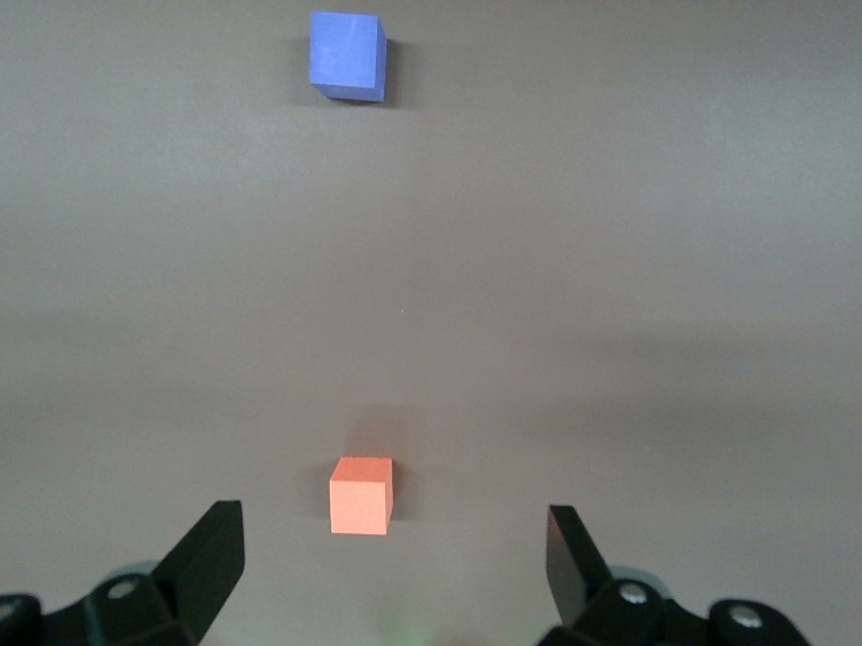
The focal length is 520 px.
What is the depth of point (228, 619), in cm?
66.8
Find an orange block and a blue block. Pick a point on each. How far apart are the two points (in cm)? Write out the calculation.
Orange block: pixel (360, 483), depth ~ 55.8 cm
Blue block: pixel (348, 41), depth ~ 46.1 cm
Gap in the image plane ~ 42.3 cm
Depth gap = 55.8 - 46.1 = 9.7 cm
Straight-line distance = sqrt(gap in the image plane**2 + depth gap**2) = sqrt(42.3**2 + 9.7**2) = 43.4 cm
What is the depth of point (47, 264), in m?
0.574
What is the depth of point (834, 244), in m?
0.541
